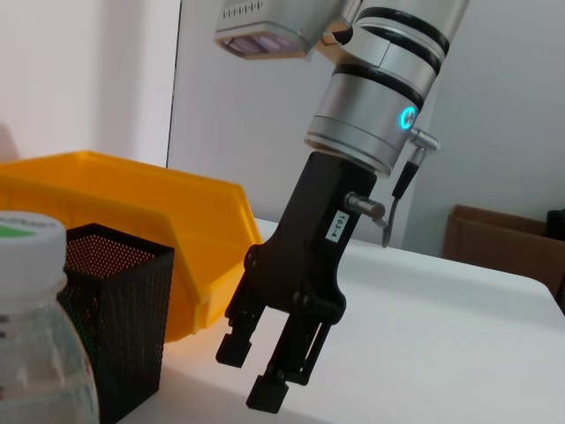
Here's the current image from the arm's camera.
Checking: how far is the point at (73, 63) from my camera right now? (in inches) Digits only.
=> 23.1
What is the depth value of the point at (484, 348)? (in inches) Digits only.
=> 21.0
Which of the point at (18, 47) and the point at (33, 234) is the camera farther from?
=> point at (18, 47)
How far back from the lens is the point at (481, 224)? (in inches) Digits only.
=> 102.6
